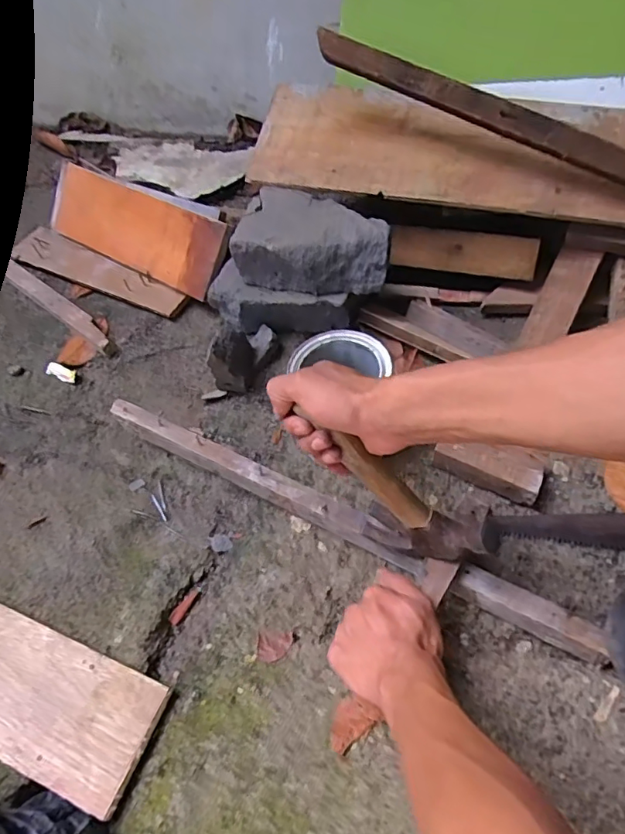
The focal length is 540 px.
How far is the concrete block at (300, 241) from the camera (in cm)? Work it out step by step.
Opposite edges: (233, 232), (388, 256)
Real size ≈ 20.5 cm
Size in the image = √((388 - 233)² + (256 - 232)²) = 157 px
Distance from the camera = focal length · real size / size in the image = 540 · 20.5 / 157 = 70.5 cm
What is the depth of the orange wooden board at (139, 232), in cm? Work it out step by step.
Opposite edges: (55, 197), (221, 264)
Real size ≈ 28.0 cm
Size in the image = √((221 - 55)² + (264 - 197)²) = 179 px
Distance from the camera = focal length · real size / size in the image = 540 · 28.0 / 179 = 84.5 cm
